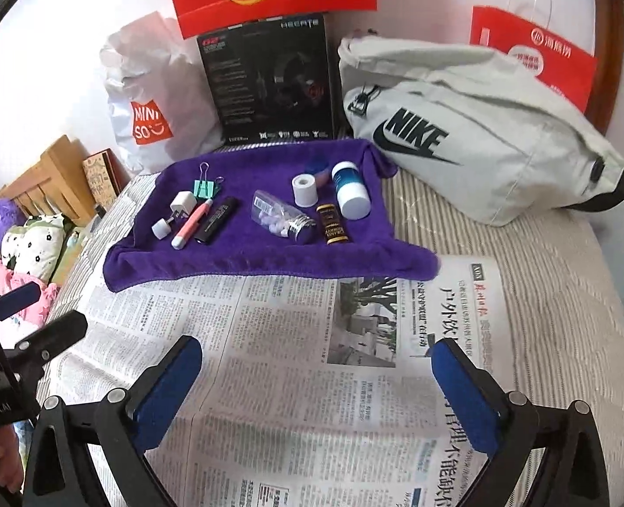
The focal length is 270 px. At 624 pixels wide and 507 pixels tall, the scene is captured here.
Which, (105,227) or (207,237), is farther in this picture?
(105,227)

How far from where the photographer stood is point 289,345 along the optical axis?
0.23 m

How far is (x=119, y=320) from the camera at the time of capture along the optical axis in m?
0.26

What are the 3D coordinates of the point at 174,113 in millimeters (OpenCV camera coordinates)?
(-227, -232, 361)

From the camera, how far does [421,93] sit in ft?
0.94

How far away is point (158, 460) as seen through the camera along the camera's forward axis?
156 millimetres

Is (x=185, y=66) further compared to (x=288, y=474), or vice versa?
(x=185, y=66)

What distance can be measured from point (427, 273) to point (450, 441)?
6.24 inches

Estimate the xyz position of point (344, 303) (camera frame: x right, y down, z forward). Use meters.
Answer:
(0.031, 0.047, 0.251)

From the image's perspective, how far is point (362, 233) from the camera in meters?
0.29

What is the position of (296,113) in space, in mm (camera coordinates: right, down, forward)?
(-26, -235, 410)

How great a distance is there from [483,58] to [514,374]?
1.151 ft

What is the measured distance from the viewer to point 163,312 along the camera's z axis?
0.27 metres

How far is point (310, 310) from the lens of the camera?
9.89 inches

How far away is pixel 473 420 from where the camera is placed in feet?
0.21

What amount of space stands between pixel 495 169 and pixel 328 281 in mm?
218

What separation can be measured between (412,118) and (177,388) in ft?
1.16

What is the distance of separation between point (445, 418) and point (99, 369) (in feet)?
1.16

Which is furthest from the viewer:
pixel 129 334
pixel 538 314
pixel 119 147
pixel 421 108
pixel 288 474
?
pixel 119 147

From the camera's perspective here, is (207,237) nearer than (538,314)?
No

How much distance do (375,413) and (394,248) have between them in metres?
0.14

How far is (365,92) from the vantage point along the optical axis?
1.156 ft

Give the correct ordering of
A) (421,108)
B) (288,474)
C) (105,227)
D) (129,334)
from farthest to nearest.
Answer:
(105,227)
(421,108)
(129,334)
(288,474)
